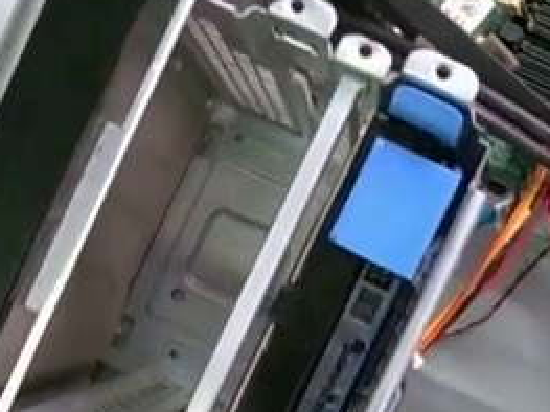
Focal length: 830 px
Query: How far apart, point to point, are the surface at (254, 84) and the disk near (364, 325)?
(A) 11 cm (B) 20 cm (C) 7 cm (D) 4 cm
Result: (A) 11 cm
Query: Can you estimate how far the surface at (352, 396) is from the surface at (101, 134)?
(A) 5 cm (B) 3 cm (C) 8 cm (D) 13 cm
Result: (C) 8 cm
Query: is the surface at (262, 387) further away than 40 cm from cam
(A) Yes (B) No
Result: (B) No
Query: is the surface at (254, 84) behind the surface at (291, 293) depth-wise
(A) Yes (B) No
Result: (A) Yes
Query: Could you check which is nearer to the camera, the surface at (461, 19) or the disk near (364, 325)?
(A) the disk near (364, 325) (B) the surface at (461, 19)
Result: (A) the disk near (364, 325)
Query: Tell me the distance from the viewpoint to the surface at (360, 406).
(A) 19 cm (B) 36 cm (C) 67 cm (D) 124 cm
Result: (A) 19 cm
